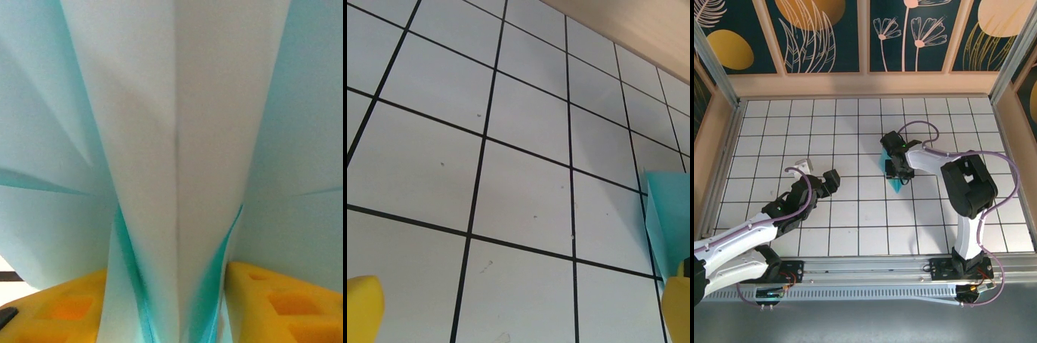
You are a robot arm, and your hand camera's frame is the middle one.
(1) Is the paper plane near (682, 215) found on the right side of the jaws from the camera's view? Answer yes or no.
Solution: Yes
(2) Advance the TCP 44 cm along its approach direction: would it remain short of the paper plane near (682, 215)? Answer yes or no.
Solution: No
